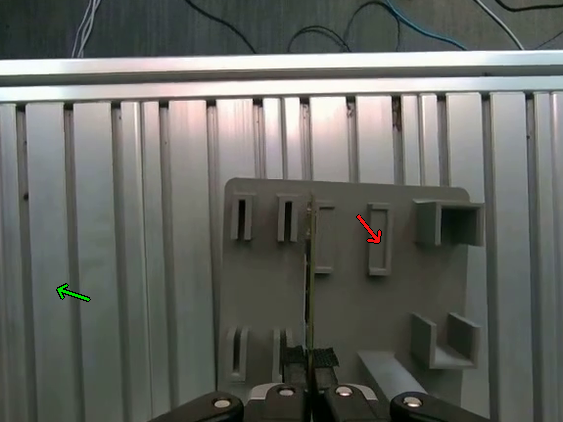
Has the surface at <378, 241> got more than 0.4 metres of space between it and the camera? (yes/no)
No.
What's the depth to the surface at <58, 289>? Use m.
0.321 metres.
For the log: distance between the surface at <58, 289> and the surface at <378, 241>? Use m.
0.268 metres.
